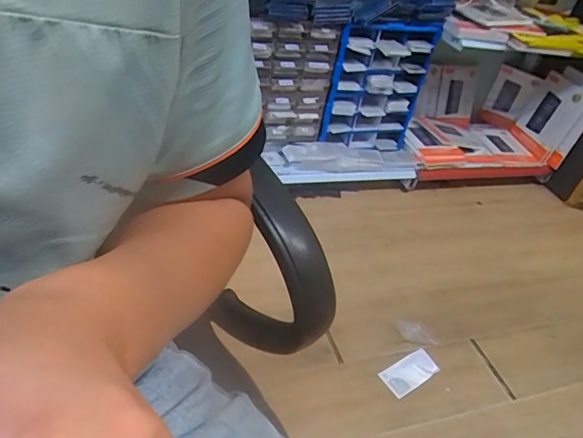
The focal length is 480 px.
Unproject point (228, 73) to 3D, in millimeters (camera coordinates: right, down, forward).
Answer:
(-39, -90, 299)

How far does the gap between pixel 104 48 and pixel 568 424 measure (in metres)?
1.304

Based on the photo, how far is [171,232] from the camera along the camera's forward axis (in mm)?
293

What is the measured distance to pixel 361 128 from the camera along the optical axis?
1.783m

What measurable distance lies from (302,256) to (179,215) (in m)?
0.219

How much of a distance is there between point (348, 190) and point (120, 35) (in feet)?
5.171

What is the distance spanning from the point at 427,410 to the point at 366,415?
0.139 m

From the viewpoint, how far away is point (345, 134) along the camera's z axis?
178.5 centimetres

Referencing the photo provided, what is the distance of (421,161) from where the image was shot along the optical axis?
6.013 ft

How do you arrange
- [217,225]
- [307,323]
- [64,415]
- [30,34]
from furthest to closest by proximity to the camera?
[307,323]
[217,225]
[30,34]
[64,415]

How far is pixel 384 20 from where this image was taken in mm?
1544

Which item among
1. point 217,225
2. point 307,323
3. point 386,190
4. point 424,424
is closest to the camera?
point 217,225

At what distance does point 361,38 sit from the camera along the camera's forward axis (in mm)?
1572

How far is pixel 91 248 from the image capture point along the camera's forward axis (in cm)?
26.1

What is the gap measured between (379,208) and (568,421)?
905mm

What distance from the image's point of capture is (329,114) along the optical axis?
5.554ft

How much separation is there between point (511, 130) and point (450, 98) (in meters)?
0.303

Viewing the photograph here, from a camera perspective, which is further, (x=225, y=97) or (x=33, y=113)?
(x=225, y=97)

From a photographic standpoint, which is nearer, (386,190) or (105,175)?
(105,175)

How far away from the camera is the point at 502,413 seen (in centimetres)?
114.6

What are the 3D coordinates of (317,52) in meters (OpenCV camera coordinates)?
(0.085, -0.537, 1.552)

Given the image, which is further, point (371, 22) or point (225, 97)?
point (371, 22)

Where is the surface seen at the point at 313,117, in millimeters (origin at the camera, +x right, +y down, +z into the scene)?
(77, -351, 1665)
